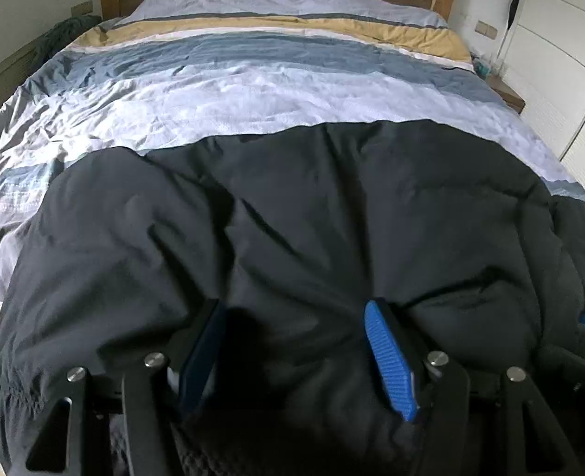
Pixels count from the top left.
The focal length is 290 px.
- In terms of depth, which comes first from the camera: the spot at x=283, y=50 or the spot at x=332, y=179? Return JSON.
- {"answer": "spot at x=332, y=179"}
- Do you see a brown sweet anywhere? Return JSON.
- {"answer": false}
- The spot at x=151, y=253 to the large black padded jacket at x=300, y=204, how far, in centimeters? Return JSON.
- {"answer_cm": 8}
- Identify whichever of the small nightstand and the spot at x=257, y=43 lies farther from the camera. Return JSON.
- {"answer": "small nightstand"}
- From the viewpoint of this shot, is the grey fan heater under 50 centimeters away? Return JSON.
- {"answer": null}
